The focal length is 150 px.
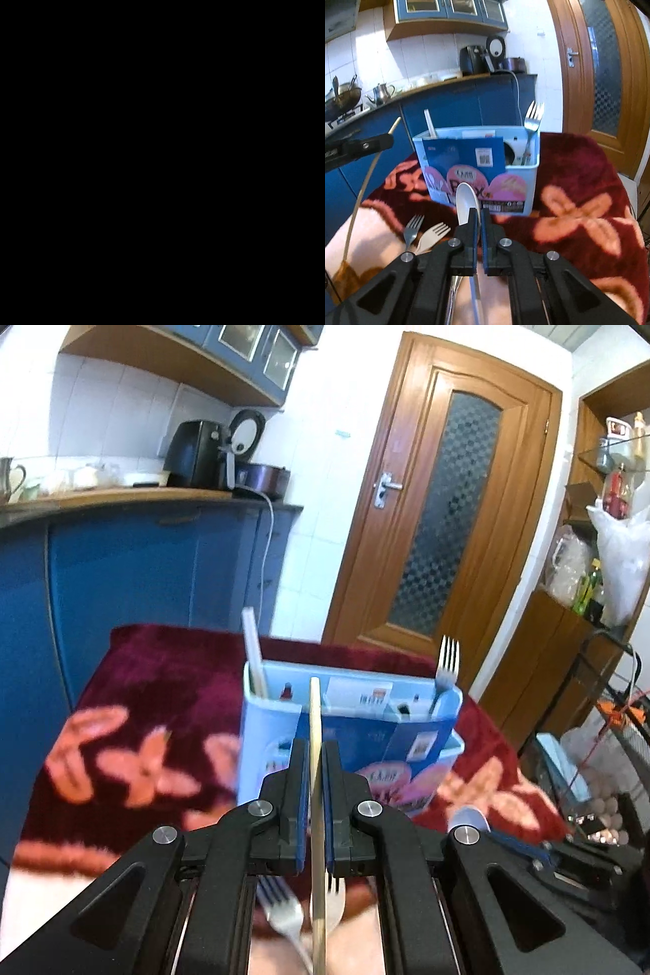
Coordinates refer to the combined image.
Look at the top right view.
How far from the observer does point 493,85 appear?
0.956 meters

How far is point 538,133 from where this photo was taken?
200mm

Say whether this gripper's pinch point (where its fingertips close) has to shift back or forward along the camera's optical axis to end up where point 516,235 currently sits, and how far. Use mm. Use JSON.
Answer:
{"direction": "forward", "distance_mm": 60}

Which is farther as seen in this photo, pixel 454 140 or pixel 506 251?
pixel 454 140

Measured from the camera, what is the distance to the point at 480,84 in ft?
2.872

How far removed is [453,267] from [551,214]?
0.210 meters

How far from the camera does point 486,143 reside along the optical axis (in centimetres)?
17.8

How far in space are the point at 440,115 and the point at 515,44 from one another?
1.190 metres

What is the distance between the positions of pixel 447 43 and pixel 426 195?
1409 millimetres

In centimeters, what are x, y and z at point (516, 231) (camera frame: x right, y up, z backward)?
(4.0, -9.4, -19.1)

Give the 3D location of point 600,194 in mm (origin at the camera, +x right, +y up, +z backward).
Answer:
(208, -53, -221)

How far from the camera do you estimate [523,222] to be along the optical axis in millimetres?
204

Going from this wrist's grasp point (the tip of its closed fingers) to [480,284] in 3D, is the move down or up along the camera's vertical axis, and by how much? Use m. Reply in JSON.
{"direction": "down", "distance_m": 0.091}

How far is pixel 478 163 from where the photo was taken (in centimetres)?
19.1

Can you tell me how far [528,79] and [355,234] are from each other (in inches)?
59.28

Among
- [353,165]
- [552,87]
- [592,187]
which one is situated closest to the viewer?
[592,187]

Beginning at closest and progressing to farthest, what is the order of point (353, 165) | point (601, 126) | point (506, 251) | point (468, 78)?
point (506, 251) < point (353, 165) < point (468, 78) < point (601, 126)

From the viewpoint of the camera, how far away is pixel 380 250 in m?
0.172

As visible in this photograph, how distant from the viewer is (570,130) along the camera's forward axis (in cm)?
128.0

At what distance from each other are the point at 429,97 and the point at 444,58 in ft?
2.483

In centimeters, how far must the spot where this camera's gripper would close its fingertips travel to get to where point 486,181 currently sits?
7.7

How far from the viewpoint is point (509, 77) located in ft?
3.426

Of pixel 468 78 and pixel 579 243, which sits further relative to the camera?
pixel 468 78

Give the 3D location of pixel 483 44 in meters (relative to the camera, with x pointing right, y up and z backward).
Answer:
(-0.019, 1.298, -1.302)

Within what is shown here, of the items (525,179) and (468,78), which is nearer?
(525,179)

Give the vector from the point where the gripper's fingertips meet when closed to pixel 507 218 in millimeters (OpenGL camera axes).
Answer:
(38, -36, -88)

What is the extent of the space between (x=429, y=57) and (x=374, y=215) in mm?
1288
